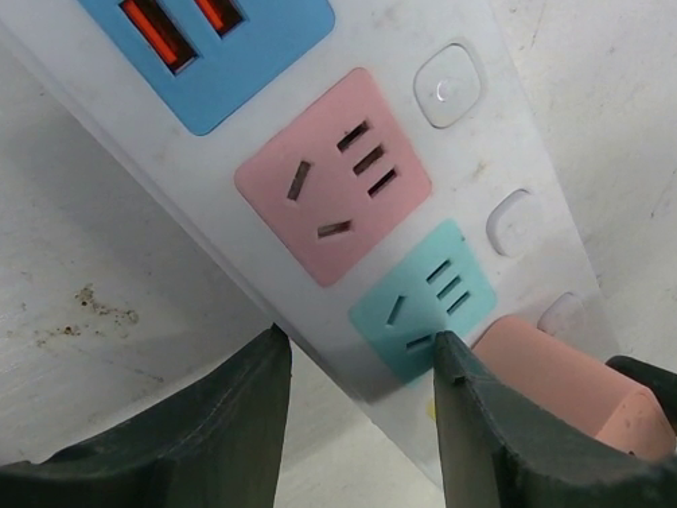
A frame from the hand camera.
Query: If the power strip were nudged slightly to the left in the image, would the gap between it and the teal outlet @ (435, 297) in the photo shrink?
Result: No.
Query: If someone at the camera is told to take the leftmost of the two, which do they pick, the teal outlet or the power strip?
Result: The power strip.
